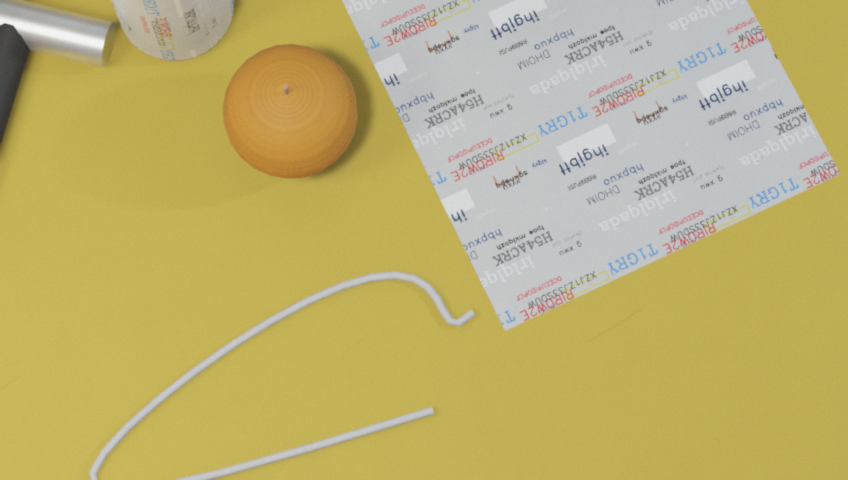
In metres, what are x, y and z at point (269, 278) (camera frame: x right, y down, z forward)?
(-0.086, 0.021, 1.218)

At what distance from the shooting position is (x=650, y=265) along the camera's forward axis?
1.220m

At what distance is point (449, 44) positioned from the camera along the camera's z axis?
1251mm

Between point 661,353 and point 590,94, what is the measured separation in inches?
6.07

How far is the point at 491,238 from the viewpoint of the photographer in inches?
48.17

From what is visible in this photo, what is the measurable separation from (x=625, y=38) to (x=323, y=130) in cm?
19.3

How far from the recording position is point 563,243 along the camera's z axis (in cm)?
122.3

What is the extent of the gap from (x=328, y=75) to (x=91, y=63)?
0.476ft

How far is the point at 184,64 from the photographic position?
124.8 centimetres

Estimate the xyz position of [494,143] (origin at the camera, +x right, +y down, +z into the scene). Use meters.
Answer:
(0.040, -0.055, 1.237)

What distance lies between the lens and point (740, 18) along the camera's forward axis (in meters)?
1.255

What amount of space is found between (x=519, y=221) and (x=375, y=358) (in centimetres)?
11.2

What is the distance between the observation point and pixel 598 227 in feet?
4.019

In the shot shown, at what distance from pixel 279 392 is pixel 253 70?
0.581 feet

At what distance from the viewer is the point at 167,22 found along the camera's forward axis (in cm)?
118.1

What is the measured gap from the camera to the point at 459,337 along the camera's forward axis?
3.971 ft

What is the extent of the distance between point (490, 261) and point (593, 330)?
2.72 inches

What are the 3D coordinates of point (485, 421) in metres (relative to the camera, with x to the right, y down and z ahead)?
(0.034, 0.100, 1.199)
